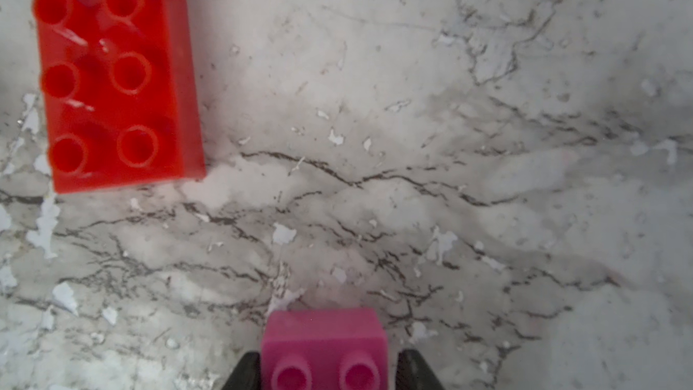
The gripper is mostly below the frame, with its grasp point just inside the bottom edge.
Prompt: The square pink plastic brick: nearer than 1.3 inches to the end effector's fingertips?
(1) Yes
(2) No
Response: 1

